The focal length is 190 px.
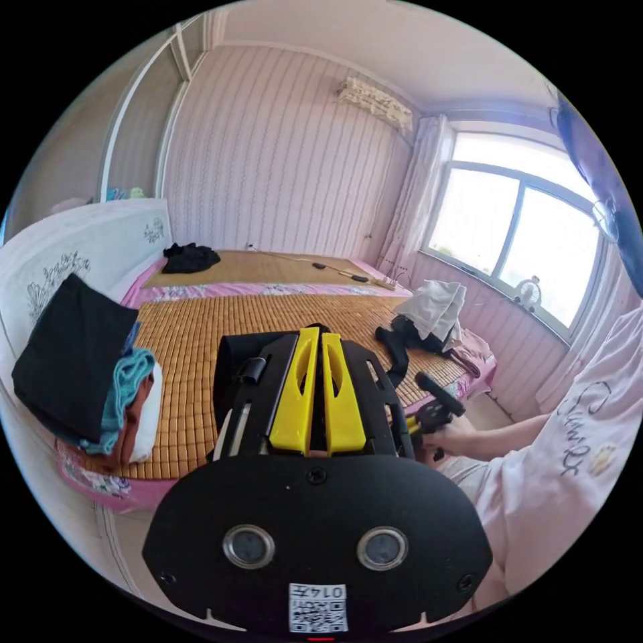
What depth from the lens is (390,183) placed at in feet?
7.583

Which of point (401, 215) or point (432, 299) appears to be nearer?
point (432, 299)

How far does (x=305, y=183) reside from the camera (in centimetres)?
196.3

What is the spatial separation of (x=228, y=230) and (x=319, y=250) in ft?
4.175

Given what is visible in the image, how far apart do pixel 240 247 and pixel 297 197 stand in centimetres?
95.4

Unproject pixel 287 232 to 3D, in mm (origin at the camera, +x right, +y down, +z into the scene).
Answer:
(-477, -1253, 2262)

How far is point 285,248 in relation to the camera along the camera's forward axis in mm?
2378

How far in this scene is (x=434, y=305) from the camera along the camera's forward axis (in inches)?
40.28

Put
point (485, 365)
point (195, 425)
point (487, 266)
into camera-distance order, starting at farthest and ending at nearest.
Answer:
point (487, 266) > point (485, 365) > point (195, 425)

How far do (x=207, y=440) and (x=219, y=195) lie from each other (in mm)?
2374

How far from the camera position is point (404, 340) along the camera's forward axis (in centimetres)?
108.1

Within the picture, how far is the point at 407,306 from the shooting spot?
109.4cm

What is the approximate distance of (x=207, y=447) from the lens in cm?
41.1

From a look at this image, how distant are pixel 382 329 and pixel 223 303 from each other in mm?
976

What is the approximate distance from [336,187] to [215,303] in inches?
87.65

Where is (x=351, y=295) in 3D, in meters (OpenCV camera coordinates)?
(0.239, -0.283, 1.561)

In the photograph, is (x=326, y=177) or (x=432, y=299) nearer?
(x=432, y=299)

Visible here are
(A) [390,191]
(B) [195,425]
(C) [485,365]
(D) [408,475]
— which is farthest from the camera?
(A) [390,191]

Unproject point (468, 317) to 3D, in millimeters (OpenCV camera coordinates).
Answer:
(1838, -139, 1980)

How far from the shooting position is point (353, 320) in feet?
3.929

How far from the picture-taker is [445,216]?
2.179 metres

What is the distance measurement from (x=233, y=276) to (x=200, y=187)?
1.311 meters

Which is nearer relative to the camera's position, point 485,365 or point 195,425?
point 195,425
